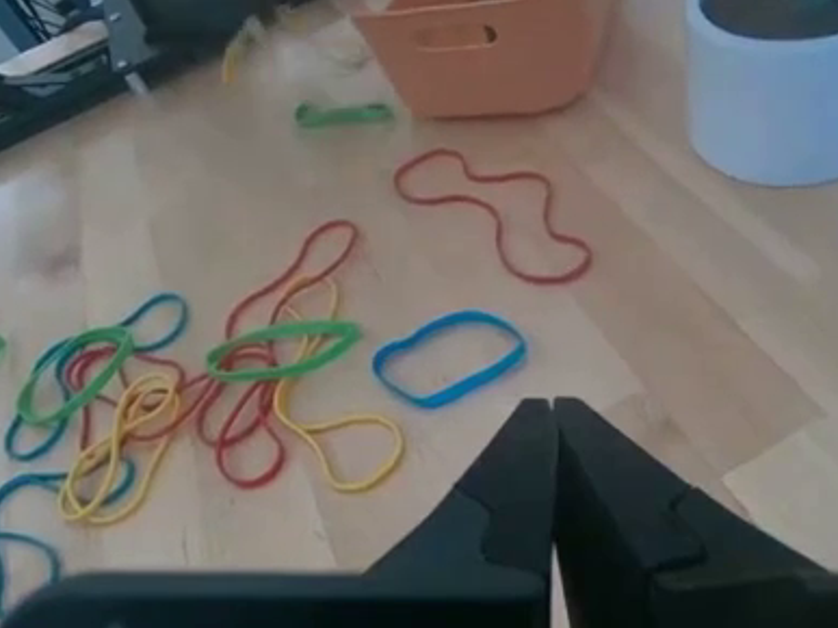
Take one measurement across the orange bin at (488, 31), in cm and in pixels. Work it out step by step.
True size ~ 13.5 cm
Edge pixels: (360, 30), (605, 30)
Apparent size = 605 - 360 = 245 px
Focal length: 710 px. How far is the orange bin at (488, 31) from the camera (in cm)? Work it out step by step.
Distance from the camera = focal length * true size / apparent size = 710 * 13.5 / 245 = 39.1 cm
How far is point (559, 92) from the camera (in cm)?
39.8
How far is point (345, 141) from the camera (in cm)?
45.2
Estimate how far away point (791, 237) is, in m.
0.31
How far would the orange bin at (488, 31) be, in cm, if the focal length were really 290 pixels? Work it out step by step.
Distance from the camera = focal length * true size / apparent size = 290 * 13.5 / 245 = 16.0 cm
